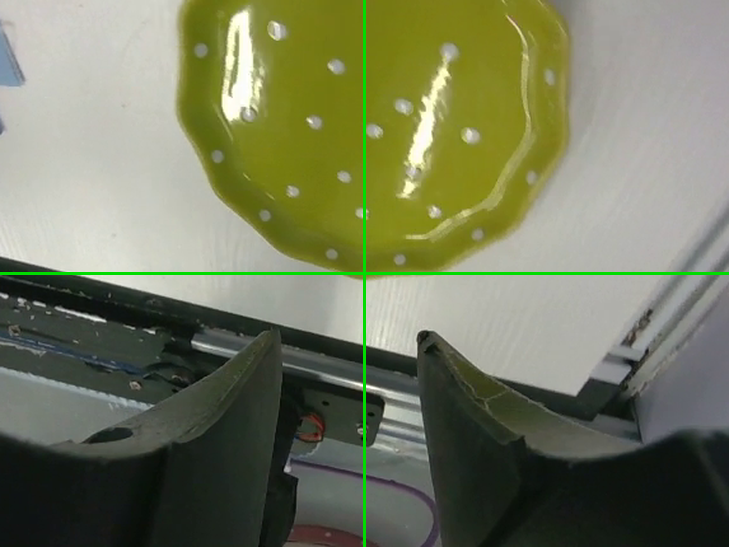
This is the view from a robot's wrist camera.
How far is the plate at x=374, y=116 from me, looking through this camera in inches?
roughly 10.1 in
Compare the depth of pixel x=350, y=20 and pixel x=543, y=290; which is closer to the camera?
pixel x=350, y=20
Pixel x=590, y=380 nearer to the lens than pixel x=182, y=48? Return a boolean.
false
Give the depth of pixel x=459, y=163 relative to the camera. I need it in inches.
roughly 10.5 in
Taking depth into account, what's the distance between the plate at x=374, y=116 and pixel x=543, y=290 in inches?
roughly 6.2 in
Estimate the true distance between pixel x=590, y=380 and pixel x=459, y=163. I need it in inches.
roughly 8.9 in
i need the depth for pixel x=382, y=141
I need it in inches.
roughly 10.5 in
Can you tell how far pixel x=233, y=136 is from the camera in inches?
roughly 10.9 in
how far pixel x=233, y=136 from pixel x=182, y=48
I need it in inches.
roughly 2.1 in
